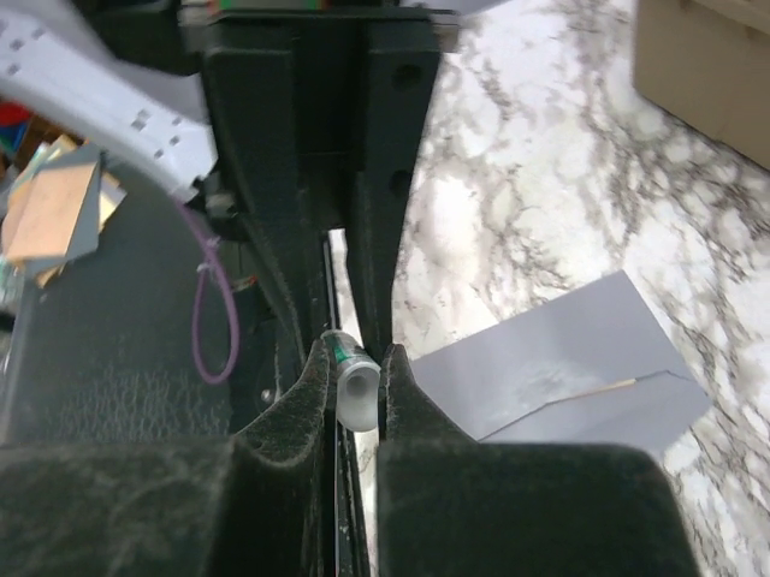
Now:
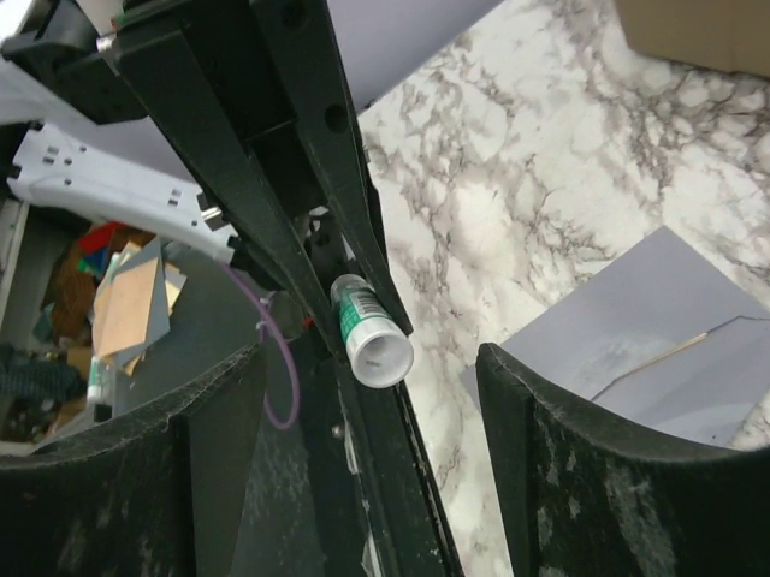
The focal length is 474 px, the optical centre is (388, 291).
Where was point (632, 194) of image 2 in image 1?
[600, 231]
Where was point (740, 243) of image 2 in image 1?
[683, 304]
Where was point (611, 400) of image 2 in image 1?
[539, 422]
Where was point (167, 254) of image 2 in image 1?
[107, 162]
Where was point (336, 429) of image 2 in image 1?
[266, 393]
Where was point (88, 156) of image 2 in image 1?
[43, 44]
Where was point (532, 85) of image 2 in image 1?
[532, 93]
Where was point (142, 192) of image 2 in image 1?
[102, 106]
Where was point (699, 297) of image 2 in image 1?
[637, 345]
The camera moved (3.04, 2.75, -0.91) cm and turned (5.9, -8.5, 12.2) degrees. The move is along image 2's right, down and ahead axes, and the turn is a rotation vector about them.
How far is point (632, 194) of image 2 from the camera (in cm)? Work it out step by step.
In image 1: (600, 231)
Lens distortion: small
Corrected for the turn = (600, 231) rotated by (-5.9, 8.5, -12.2) degrees = (673, 223)
Parallax in x = 673 - 632 = 41 px
Pixels from centre = 673 - 388 = 285 px
Depth = (focal length * move right - pixels from centre * move ahead) / parallax = (474 * 3.04 - 285 * (-0.91)) / 41 = (1440.96 - (-259.35)) / 41 = 1700.31 / 41 = 41.5 cm
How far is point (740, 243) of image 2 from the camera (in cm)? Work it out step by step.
In image 1: (683, 304)
Lens distortion: small
Corrected for the turn = (683, 304) rotated by (-5.9, 8.5, -12.2) degrees = (792, 279)
Parallax in x = 792 - 740 = 52 px
Pixels from centre = 792 - 388 = 404 px
Depth = (focal length * move right - pixels from centre * move ahead) / parallax = (474 * 3.04 - 404 * (-0.91)) / 52 = (1440.96 - (-367.64)) / 52 = 1808.6 / 52 = 34.8 cm
